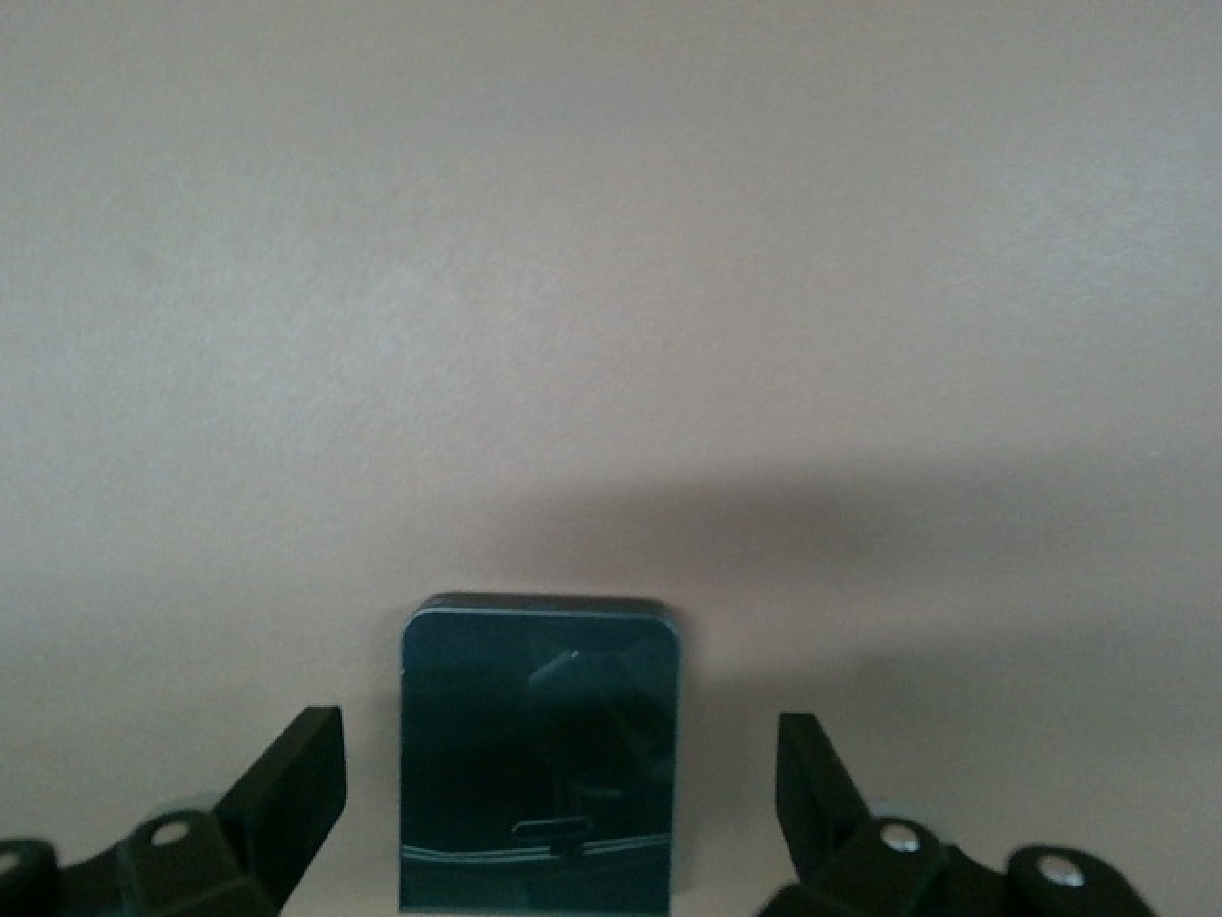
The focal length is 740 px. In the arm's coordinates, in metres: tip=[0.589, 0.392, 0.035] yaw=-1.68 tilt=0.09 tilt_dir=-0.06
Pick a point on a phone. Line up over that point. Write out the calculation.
Phone: at (541, 698)
Where the gripper would land: (573, 689)
Error right in the image ≈ -0.009 m
Error up in the image ≈ -0.002 m
Image right, in the arm's axes = (cos(yaw), sin(yaw)) = (cos(-1.68), sin(-1.68)) = (-0.109, -0.994)
Image up, in the arm's axes = (-sin(yaw), cos(yaw)) = (0.994, -0.109)
Move = error right * image right + error up * image up = -0.009 * (-0.109, -0.994) + (-0.002) * (0.994, -0.109) = (-0.001, 0.009) m
Target = tip + move = (0.589, 0.392) + (-0.001, 0.009) = (0.588, 0.401) m
Length of the move = sqrt((-0.001)^2 + 0.009^2) = 0.009 m
Lined up already (within 0.02 m)? 0.009 < 0.02, so yes
